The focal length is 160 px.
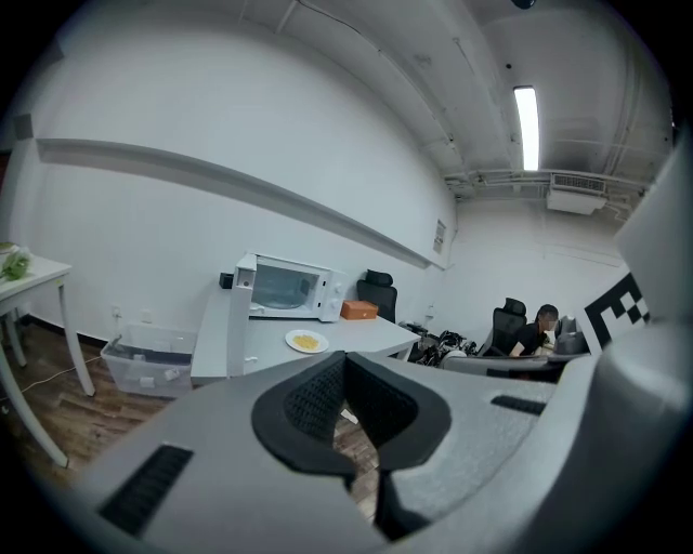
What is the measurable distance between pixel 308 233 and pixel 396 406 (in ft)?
4.70

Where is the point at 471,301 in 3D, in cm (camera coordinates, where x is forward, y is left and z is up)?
(263.1, -239.4, -50.5)

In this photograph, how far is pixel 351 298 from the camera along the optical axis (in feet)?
5.96

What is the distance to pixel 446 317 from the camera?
291.5 cm

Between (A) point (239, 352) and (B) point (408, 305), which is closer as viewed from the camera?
(A) point (239, 352)

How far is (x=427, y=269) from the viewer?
8.925ft

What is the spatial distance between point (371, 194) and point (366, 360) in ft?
5.67

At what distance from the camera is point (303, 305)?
2.611 ft

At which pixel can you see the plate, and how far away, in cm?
[308, 342], 53.3 cm

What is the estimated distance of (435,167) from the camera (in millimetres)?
2288

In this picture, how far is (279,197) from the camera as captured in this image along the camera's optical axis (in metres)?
1.18

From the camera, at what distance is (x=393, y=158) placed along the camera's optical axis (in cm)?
166.1

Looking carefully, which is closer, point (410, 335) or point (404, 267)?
point (410, 335)

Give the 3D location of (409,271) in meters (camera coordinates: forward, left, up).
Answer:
(2.453, -1.010, 0.059)

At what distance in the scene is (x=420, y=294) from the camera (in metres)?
2.74

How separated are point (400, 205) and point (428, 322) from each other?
2.52 m

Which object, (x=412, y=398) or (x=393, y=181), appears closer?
(x=412, y=398)

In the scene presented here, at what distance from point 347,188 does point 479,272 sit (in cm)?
291.8
